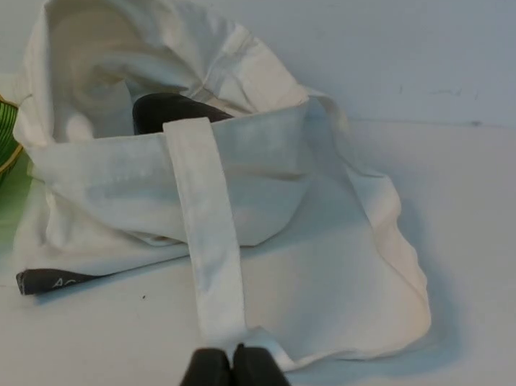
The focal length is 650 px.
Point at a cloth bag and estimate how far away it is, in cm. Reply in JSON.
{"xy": [191, 191], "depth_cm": 31.7}
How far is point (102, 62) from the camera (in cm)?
49.1
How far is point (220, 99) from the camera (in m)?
0.50
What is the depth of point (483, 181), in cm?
47.7
